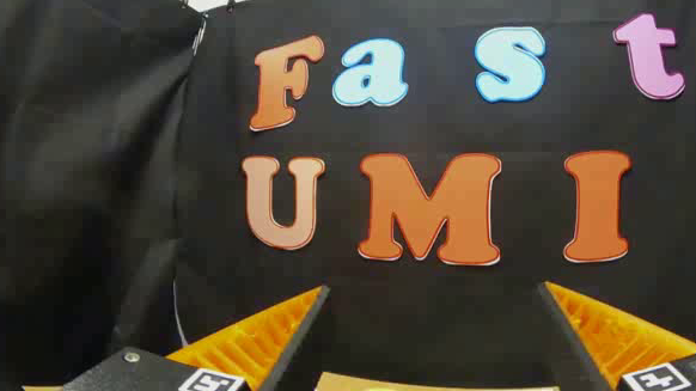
1. What is the distance between the camera and the surface at [386, 57]? [centimetres] Leave out the unit.
111.2
2. Please tell me the depth of the surface at [151, 189] as seen from the camera. [centimetres] Leave out the unit.
128.2
3. Give me the depth of the surface at [455, 87]. [centimetres] Leave out the unit.
100.6
4. Give an estimate of the distance between the surface at [151, 189] and the surface at [513, 166]. [centimetres] Leave out the unit.
117.8
